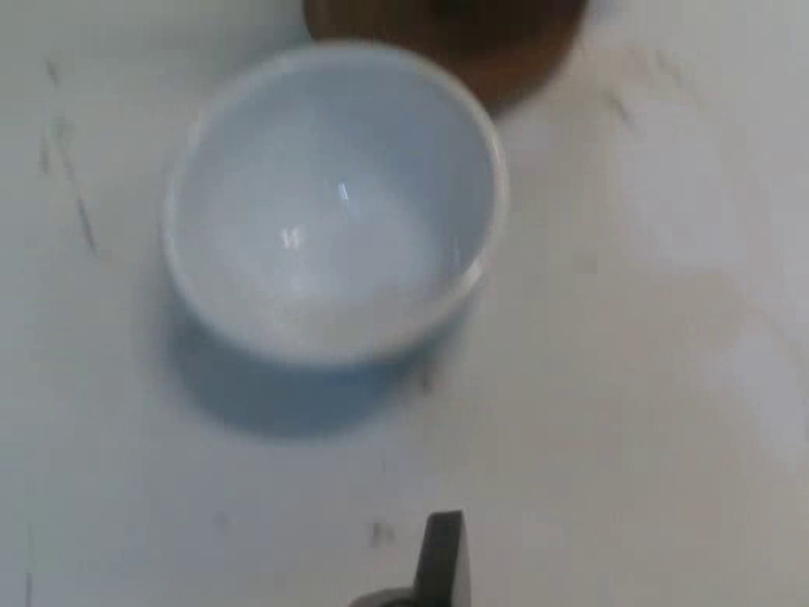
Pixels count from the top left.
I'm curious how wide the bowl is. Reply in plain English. About 13.8 cm, judging by the image.
